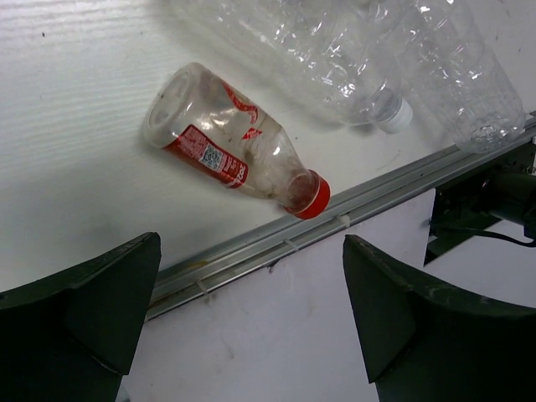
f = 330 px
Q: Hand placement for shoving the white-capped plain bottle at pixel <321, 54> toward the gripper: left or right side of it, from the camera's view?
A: right
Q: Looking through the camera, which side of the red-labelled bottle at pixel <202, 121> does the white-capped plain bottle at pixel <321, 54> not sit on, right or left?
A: left
